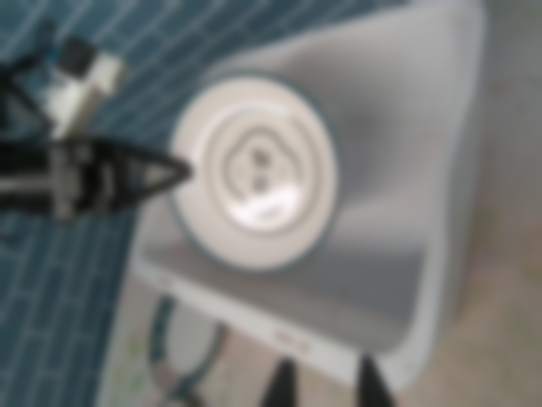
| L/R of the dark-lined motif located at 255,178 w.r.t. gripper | left |
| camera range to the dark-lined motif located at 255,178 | 12.9 inches |
